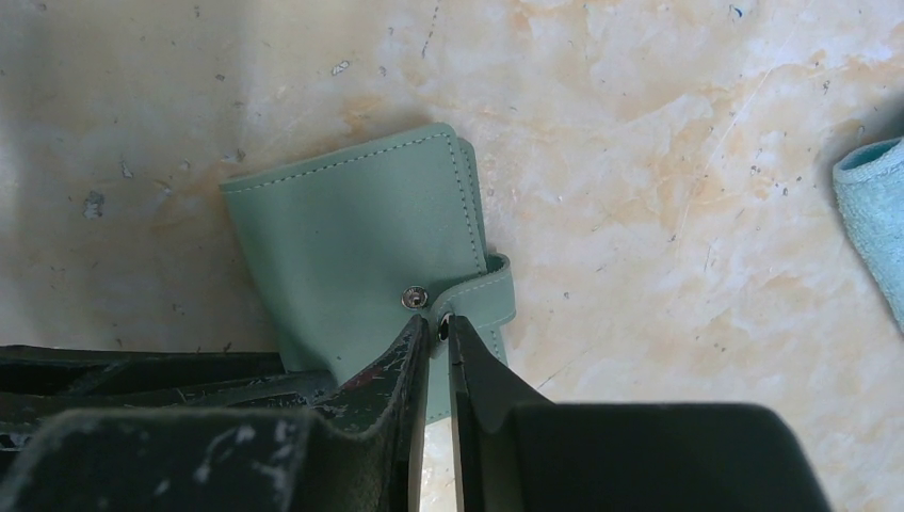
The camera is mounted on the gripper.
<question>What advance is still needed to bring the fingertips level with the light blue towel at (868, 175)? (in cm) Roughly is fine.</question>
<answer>~6 cm</answer>
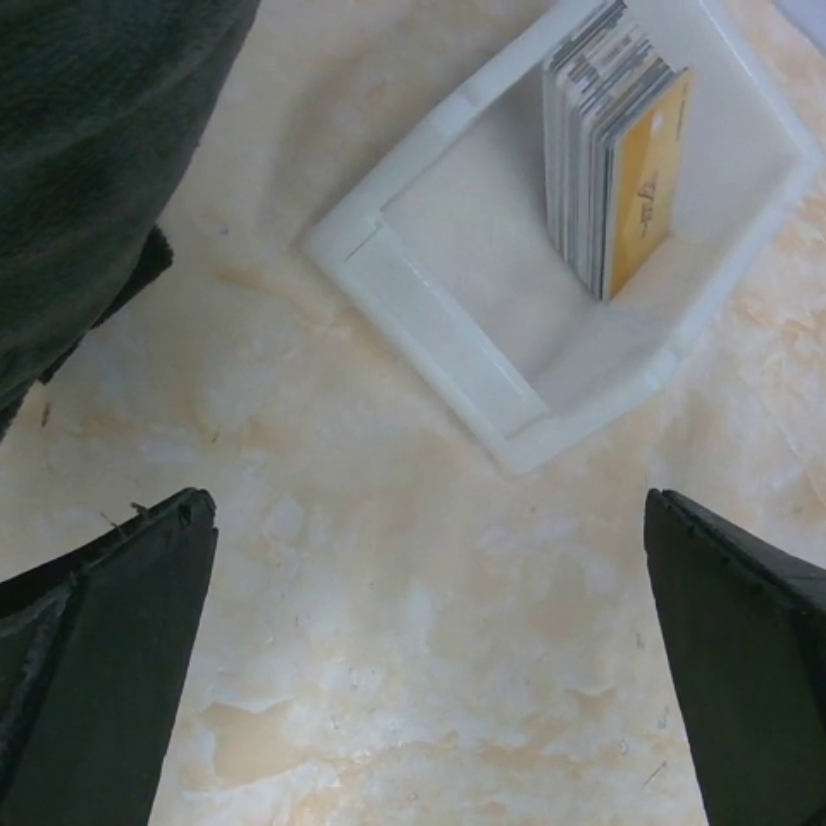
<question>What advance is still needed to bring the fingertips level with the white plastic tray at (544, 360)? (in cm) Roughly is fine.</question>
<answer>~15 cm</answer>
